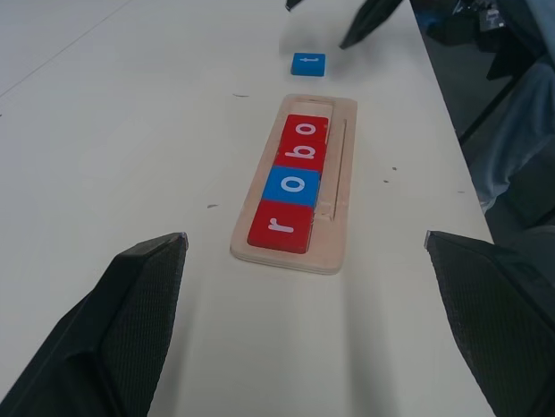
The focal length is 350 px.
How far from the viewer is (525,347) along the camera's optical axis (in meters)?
0.064

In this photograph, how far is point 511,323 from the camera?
0.218 ft

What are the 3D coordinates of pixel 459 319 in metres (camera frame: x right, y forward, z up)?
(0.045, 0.086, -0.028)

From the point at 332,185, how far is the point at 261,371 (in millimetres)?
106

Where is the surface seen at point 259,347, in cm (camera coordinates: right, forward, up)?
(-0.7, 14.5, -5.8)

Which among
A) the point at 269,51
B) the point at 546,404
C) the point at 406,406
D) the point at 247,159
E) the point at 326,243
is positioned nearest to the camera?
the point at 546,404

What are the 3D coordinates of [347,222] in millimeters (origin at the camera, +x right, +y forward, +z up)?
(36, 182, -7)

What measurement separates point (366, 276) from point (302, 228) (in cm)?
3.8

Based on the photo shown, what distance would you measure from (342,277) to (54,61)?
33.0cm

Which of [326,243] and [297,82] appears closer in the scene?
[326,243]

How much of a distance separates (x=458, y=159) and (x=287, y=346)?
168 mm

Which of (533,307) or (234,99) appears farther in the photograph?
(234,99)

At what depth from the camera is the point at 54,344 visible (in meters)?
0.058

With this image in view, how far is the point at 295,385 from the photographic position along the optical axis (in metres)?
0.134

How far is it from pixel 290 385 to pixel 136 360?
83 mm

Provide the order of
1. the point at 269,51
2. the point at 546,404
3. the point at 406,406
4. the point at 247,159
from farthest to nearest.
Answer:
1. the point at 269,51
2. the point at 247,159
3. the point at 406,406
4. the point at 546,404

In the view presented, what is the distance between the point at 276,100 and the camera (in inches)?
11.00

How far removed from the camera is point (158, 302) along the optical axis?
0.080 m

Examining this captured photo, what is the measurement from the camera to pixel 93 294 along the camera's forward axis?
2.60 inches

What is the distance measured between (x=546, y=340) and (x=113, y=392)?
0.247 feet

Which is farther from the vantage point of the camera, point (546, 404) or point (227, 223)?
point (227, 223)

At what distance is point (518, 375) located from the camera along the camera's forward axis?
0.217 ft

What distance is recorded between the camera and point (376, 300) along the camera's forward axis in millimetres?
158
